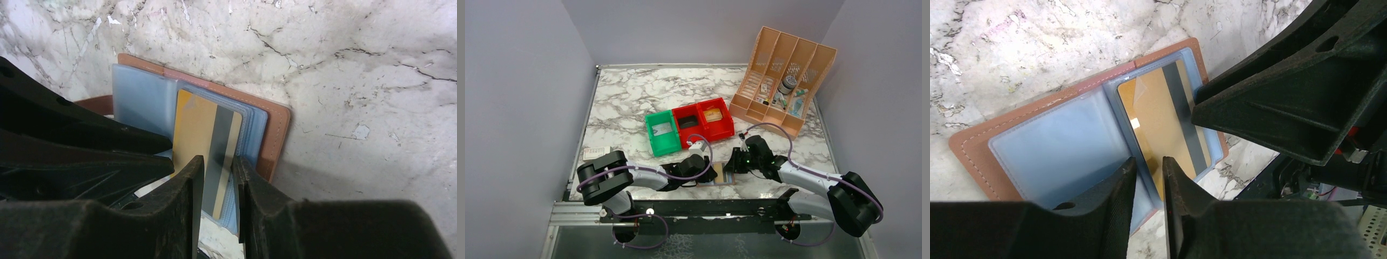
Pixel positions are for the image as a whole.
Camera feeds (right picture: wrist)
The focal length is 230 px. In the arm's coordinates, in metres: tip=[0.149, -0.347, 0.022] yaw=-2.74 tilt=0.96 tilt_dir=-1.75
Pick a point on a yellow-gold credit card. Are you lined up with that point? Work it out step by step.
Yellow-gold credit card: pixel (1162, 119)
Where the gripper would land if lowered vertically: (1143, 159)
Error right in the picture ≈ 0.016 m
Error up in the picture ≈ 0.026 m
Picture right, in the arm's axes = (cos(yaw), sin(yaw)) = (cos(-2.74), sin(-2.74)) = (-0.920, -0.391)
Picture up, in the arm's axes = (-sin(yaw), cos(yaw)) = (0.391, -0.920)
Move = error right × picture right + error up × picture up = 0.016 × (-0.920, -0.391) + 0.026 × (0.391, -0.920) = (-0.005, -0.030) m
New position = tip + move = (0.149, -0.347) + (-0.005, -0.030) = (0.144, -0.377) m
Length of the move = √((-0.005)² + (-0.030)²) = 0.030 m
Lined up (within 0.02 m)? 0.030 ≥ 0.02, so no
